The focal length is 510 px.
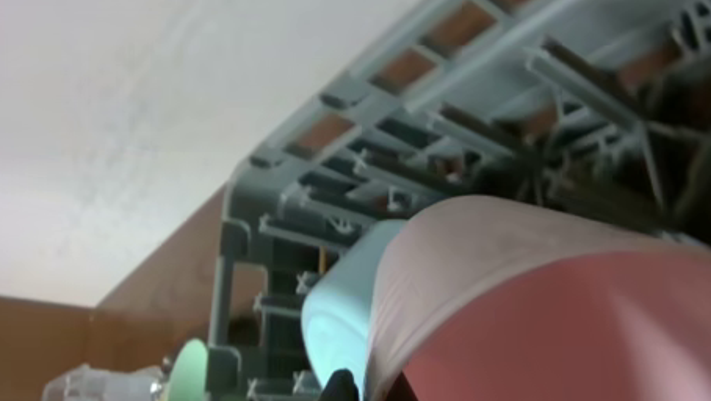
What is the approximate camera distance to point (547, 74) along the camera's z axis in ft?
0.643

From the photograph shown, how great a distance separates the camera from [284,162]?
37.1 centimetres

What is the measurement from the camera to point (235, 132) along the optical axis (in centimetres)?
58.8

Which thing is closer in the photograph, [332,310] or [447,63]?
[332,310]

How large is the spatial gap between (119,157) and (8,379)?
80.5cm

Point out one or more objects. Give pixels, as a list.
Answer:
- pink-inside cup [597, 368]

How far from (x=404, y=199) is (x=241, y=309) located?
0.477ft

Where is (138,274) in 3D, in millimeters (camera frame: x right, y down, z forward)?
(-411, 141, 956)

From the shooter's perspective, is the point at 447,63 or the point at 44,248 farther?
the point at 44,248

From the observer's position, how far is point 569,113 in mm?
264

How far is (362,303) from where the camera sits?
19.1cm

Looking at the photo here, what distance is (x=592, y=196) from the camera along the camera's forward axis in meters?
0.170

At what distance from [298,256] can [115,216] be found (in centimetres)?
49.4

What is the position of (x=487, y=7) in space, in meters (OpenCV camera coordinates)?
(0.061, -0.089, 0.238)

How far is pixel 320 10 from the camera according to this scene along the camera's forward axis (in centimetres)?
43.1

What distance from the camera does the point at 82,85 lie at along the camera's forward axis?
51.3 cm

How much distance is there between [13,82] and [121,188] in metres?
0.221

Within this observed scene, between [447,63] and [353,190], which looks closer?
[447,63]
